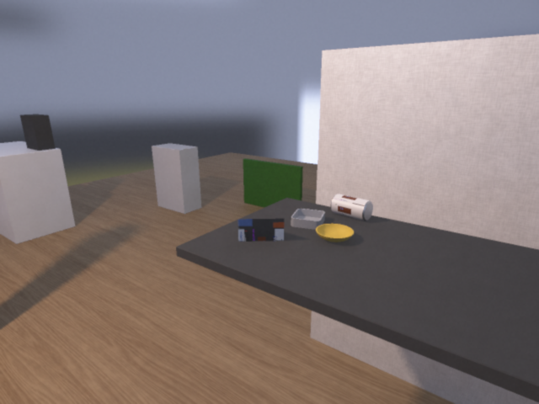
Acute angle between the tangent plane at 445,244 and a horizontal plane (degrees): 0
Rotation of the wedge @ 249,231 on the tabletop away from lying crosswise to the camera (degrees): 2
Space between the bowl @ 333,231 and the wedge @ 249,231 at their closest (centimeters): 9.0
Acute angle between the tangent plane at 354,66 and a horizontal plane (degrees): 90
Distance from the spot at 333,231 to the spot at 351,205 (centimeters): 14.0
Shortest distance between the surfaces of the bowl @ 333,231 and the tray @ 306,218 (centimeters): 2.4
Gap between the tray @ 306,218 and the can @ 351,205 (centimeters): 4.7
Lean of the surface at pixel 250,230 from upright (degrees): 0
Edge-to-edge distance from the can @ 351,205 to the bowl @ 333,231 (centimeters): 10.4
